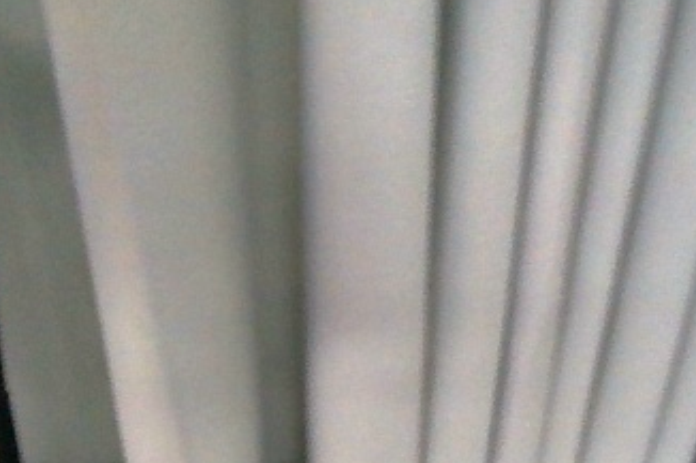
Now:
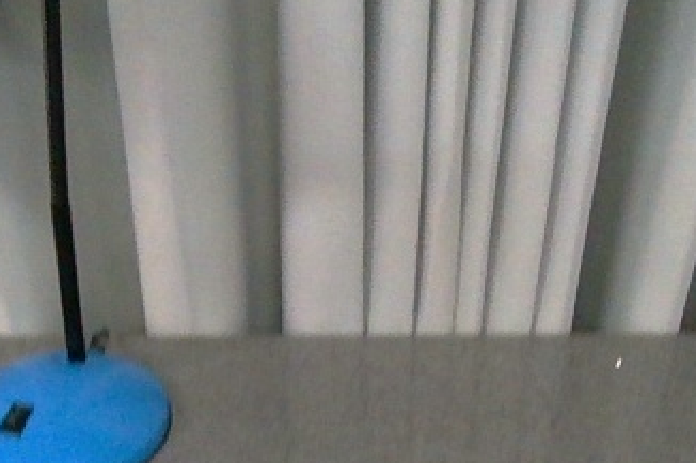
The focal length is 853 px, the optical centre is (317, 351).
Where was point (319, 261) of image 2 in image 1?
[360, 416]
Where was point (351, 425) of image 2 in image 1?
out of view
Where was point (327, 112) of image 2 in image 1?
[376, 234]
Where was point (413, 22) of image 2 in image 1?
[506, 114]
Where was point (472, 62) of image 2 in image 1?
[587, 165]
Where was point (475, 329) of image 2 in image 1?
out of view
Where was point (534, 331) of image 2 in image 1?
out of view
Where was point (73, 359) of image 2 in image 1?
out of view
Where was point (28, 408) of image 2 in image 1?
out of view
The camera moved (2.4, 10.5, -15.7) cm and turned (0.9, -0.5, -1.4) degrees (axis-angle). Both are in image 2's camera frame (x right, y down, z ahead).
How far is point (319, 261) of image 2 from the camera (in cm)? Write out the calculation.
Match in image 1: (360, 416)
Lens distortion: small
With the camera's turn undone = (360, 416) rotated by (-0.9, 0.5, 1.4) degrees = (366, 431)
Shift in y = 431 − 261 = 170 px
Pixels from centre = 431 − 351 = 80 px
Depth = (focal length × move down − pixels from centre × move ahead) / shift = (853 × 10.5 − 80 × (-15.7)) / 170 = (8956.5 − (-1256)) / 170 = 10212.5 / 170 = 60.1 cm
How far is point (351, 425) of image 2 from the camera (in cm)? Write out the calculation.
Match in image 1: out of view, so can't triangulate
Estimated depth ≈ 53.5 cm
